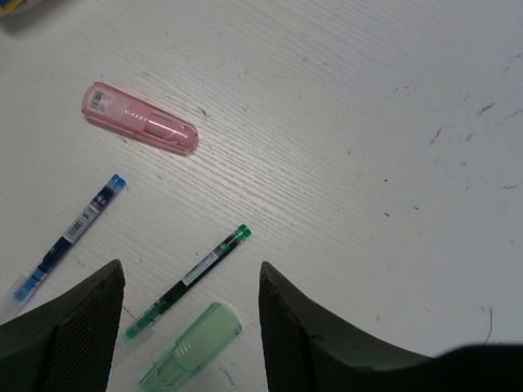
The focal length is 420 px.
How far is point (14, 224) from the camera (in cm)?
30.4
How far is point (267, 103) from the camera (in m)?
0.31
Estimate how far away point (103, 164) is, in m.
0.31
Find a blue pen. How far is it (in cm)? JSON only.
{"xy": [19, 293], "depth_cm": 29.4}
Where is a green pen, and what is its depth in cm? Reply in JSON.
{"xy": [163, 304], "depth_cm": 29.4}
